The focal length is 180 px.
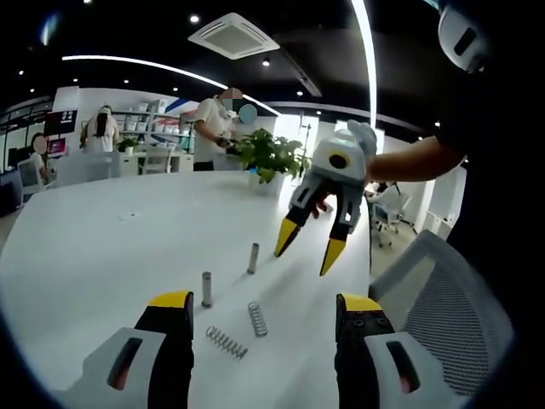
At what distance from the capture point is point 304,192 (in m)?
0.25

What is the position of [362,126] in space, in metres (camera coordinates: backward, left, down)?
(-0.195, -0.124, -0.112)

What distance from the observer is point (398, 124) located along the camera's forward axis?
339.1 centimetres

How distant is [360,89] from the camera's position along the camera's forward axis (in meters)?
3.00

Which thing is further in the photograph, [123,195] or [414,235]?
[414,235]

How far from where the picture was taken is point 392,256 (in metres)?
2.24

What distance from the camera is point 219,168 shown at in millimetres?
1474

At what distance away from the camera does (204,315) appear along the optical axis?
19.9cm

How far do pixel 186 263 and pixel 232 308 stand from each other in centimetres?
12.7

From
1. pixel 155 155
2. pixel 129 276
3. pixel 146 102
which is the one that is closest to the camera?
pixel 129 276

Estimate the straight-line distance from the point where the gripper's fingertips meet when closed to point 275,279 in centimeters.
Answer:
19.9

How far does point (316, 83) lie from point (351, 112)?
1276mm

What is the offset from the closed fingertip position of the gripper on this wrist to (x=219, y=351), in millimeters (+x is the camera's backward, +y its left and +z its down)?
(-38, 59, 100)

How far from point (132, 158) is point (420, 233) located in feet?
9.72

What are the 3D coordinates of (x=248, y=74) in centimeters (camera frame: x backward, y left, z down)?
(-344.0, 48.8, -333.7)

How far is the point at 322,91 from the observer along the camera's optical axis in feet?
12.21

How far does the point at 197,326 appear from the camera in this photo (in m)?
0.18

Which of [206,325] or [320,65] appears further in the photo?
[320,65]

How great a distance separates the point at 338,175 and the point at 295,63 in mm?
3599

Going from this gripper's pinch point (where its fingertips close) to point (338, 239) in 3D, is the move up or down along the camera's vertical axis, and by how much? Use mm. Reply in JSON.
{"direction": "up", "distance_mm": 23}

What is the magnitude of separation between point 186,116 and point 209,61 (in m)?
1.40

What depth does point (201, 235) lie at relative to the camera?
402mm

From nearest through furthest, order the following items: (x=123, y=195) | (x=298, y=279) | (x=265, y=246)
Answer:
1. (x=298, y=279)
2. (x=265, y=246)
3. (x=123, y=195)

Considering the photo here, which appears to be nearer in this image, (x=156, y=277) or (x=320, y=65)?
(x=156, y=277)

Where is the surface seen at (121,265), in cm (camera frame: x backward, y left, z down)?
(-22.8, 25.9, 9.5)

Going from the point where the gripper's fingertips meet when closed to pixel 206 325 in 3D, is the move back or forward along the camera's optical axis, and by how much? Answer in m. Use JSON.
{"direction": "forward", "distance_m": 0.070}

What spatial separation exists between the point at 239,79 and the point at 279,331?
5.09m
